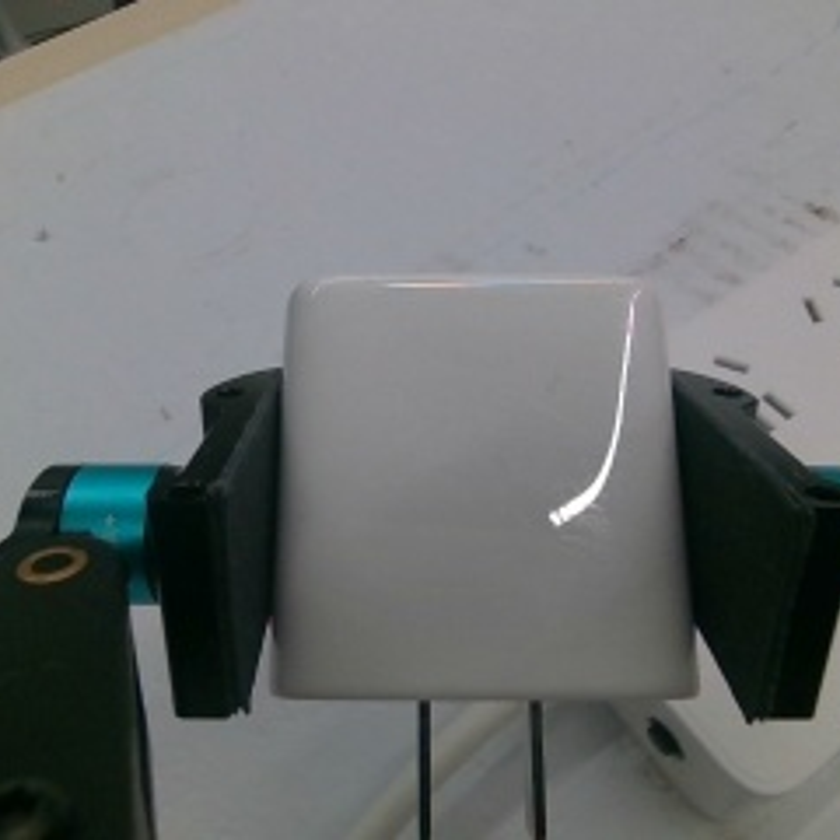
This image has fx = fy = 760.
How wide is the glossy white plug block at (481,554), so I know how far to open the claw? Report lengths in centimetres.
approximately 4.2 cm
